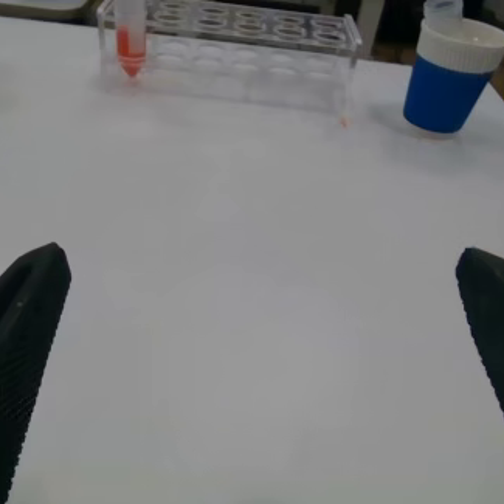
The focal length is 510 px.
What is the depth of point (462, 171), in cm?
45.4
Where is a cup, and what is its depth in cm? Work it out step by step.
Pixel: (462, 48)
Opposite edges: (414, 67), (485, 82)
Apparent size = √((485 - 414)² + (82 - 67)²) = 73 px
Actual size ≈ 6.3 cm
Distance = focal length · actual size / apparent size = 510 · 6.3 / 73 = 44.0 cm
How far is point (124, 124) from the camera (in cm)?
45.9
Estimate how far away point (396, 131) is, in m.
0.498
